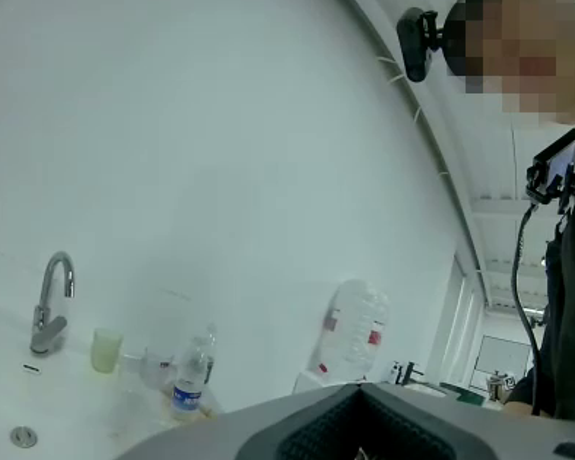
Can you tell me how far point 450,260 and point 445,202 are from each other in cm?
67.1

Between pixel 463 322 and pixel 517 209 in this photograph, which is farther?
pixel 463 322

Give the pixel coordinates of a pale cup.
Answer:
(107,351)

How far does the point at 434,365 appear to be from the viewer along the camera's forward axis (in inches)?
80.99

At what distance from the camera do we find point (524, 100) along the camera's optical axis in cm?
94.9

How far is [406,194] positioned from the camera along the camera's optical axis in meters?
1.430

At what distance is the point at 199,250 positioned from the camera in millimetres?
709

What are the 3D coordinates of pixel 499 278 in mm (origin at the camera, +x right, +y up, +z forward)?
(3557, -673, 2558)

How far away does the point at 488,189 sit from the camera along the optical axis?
1.778 metres

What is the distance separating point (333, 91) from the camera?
105.4 centimetres

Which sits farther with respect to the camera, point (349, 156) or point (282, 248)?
point (349, 156)

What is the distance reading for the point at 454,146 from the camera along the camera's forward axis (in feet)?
5.525

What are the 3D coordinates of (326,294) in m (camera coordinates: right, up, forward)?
(0.169, -0.293, 0.976)

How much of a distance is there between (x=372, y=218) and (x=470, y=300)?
3.110m

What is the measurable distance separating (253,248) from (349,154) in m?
0.692

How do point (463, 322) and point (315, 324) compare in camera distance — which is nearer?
point (315, 324)

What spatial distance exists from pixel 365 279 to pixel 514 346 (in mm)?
3771

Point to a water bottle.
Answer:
(193, 386)

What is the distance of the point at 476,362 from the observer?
7.979 feet

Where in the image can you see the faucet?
(48,333)
